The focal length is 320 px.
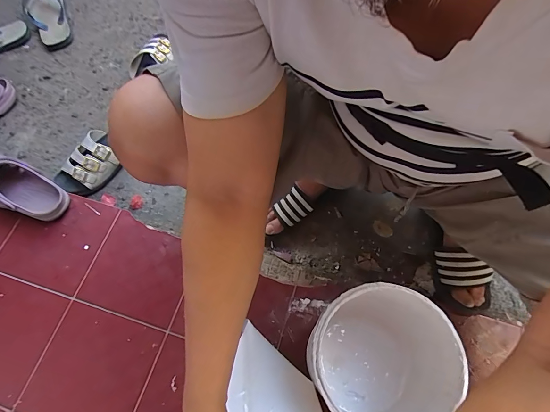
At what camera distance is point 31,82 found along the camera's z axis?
911mm

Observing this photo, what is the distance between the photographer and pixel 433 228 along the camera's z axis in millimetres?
683

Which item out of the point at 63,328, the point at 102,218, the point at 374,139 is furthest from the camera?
the point at 102,218

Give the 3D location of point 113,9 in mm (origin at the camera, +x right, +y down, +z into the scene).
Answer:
(-517, -625, 1063)

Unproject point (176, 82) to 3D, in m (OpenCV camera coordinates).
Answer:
(-0.105, -0.130, 0.349)

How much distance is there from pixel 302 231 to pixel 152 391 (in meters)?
0.415

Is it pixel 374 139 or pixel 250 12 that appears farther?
pixel 374 139

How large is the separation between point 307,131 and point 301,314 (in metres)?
0.349

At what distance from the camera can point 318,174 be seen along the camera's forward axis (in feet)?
1.539

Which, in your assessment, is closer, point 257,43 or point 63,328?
point 257,43

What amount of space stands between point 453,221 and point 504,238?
0.078 metres

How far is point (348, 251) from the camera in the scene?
0.682 m

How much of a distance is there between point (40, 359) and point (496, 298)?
883mm

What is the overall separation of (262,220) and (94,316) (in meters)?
0.458

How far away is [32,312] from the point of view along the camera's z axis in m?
0.607

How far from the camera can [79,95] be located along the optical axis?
0.888 metres

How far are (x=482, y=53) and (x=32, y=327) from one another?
0.780 metres

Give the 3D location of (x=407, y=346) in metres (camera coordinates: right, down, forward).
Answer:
(0.235, 0.251, 0.566)

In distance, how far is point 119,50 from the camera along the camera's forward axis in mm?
971

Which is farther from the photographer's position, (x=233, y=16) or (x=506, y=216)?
(x=506, y=216)

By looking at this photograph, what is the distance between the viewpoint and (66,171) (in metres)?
0.735

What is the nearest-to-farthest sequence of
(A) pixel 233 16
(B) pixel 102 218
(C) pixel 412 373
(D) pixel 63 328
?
(A) pixel 233 16 → (C) pixel 412 373 → (D) pixel 63 328 → (B) pixel 102 218

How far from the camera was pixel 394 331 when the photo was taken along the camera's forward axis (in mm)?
583
